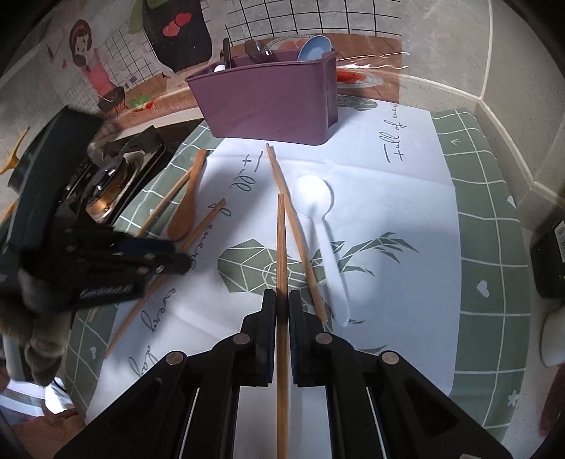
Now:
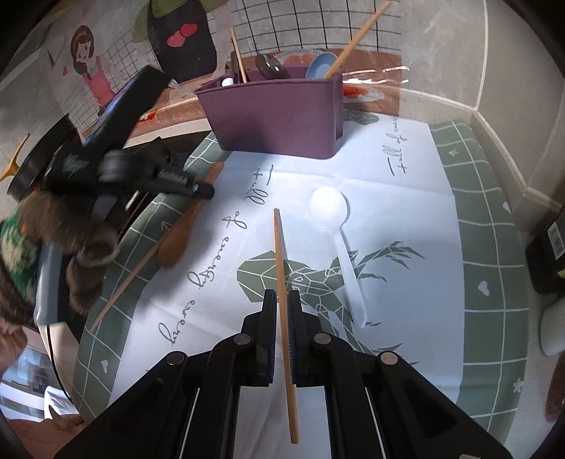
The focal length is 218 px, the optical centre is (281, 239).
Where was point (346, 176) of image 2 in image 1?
[338, 162]
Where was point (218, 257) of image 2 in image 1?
[201, 245]
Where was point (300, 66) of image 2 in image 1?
[293, 50]
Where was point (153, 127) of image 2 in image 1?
[151, 116]
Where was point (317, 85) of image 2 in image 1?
[307, 67]
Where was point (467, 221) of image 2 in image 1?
[467, 214]
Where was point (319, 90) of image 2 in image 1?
[309, 72]
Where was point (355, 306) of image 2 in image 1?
[337, 301]
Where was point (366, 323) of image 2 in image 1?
[348, 320]
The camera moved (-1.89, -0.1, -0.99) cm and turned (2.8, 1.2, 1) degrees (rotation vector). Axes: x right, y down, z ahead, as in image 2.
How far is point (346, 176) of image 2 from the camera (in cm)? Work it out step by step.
Same point in image 1: (338, 162)
Lens distortion: too large to triangulate
Depth by eye ~ 23.0 cm
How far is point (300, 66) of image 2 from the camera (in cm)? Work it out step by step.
Same point in image 1: (293, 50)
Lens distortion: too large to triangulate
Depth by eye ~ 21.6 cm
